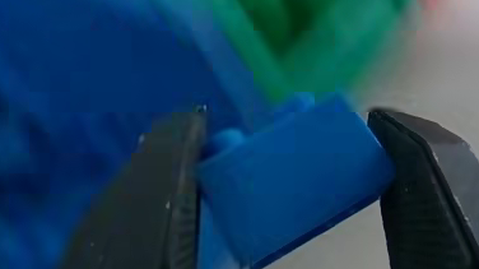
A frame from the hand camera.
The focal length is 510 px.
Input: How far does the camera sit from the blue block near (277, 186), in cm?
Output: 8.6 centimeters
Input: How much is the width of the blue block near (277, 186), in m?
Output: 0.020 meters
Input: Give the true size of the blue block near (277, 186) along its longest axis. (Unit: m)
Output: 0.031 meters
